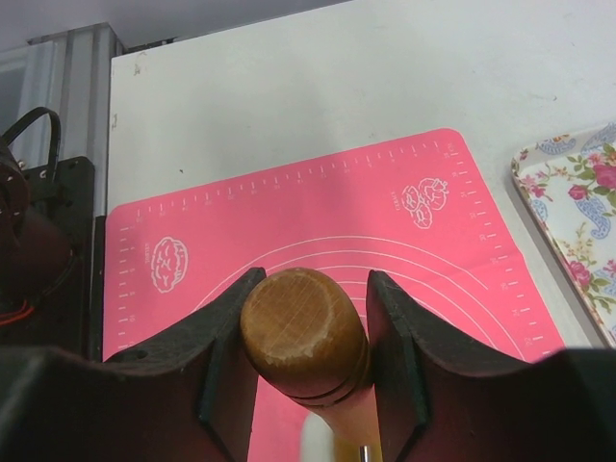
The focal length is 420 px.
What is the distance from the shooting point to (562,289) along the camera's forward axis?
0.276 m

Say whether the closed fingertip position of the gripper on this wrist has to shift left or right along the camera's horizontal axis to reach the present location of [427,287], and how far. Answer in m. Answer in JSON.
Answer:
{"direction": "right", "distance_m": 0.081}

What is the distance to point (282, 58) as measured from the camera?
418mm

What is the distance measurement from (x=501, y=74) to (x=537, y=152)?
0.100 metres

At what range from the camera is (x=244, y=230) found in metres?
0.329

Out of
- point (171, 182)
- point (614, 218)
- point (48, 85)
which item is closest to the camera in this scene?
point (614, 218)

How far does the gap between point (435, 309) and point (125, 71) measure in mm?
385

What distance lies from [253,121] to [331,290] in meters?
0.307

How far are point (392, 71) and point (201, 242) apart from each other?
0.771 ft

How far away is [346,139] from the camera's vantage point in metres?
0.360

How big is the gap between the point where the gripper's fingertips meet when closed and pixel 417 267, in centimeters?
16.6

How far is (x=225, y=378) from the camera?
79mm

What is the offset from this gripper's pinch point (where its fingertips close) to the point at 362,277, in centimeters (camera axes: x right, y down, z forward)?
(3.6, 1.6, 14.9)

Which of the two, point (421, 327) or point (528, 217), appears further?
point (528, 217)

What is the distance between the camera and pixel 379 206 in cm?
32.4

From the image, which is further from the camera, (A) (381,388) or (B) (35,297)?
(B) (35,297)

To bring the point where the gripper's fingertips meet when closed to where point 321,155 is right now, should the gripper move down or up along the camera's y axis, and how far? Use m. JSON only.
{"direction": "up", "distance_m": 0.082}

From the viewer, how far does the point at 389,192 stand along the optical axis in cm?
32.9

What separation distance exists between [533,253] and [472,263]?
4.5 centimetres

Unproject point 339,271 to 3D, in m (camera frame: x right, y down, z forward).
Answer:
(0.023, 0.030, 0.303)

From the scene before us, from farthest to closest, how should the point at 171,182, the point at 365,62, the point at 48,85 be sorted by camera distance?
the point at 48,85 > the point at 365,62 > the point at 171,182

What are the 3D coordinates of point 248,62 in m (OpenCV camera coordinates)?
(-0.059, -0.170, 0.421)

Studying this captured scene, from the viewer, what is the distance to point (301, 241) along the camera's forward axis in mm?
319

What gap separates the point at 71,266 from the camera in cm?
31.8

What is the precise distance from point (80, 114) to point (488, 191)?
1.259 feet

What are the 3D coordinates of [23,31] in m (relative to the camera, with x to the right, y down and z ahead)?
(-0.311, -0.219, 0.465)

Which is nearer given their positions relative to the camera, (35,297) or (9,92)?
(35,297)
